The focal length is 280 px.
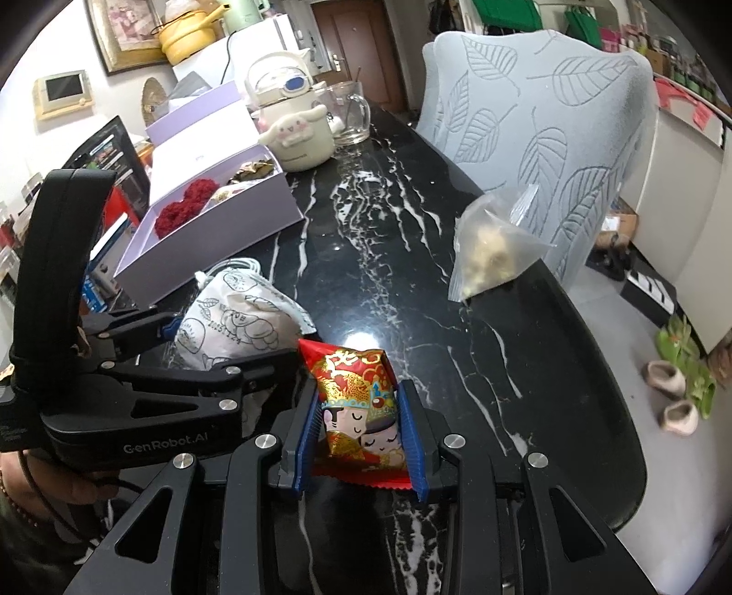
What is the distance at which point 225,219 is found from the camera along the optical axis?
0.24 metres

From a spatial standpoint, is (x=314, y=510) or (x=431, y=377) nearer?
(x=314, y=510)

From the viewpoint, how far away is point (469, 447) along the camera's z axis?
0.07m

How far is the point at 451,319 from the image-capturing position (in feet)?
0.54

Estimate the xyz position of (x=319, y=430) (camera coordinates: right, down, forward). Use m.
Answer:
(-0.015, 0.044, 0.098)

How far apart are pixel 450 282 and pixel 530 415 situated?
96 millimetres

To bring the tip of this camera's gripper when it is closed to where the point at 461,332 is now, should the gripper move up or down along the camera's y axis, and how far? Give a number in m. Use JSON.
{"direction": "up", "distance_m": 0.024}

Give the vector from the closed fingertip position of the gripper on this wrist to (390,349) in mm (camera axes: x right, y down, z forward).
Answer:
(17, -15, 34)

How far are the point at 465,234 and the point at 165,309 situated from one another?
29.4 centimetres

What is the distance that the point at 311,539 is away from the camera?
0.337 ft

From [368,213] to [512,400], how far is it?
20.7 centimetres

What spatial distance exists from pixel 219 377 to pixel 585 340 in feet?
0.66

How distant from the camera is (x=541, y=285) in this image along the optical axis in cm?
16.5

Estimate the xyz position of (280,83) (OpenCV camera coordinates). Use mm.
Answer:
(-104, -299, 266)

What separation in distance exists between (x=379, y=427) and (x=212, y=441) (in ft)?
0.21

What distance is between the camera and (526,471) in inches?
2.36

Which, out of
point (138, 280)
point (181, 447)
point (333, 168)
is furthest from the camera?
point (333, 168)

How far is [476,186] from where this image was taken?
26.0 centimetres

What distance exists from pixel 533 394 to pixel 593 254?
139.1 cm

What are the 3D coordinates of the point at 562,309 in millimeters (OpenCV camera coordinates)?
(132, -2, 150)

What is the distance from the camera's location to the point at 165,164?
1.274 feet

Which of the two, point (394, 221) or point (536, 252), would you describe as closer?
point (536, 252)

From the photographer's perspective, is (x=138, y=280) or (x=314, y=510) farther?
(x=138, y=280)

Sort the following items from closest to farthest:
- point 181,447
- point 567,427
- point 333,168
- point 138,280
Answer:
point 181,447 < point 567,427 < point 138,280 < point 333,168

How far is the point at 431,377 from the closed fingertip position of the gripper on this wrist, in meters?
0.04

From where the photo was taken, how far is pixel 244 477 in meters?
0.06

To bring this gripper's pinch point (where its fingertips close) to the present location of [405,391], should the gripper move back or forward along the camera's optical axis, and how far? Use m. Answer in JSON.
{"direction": "back", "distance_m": 0.025}
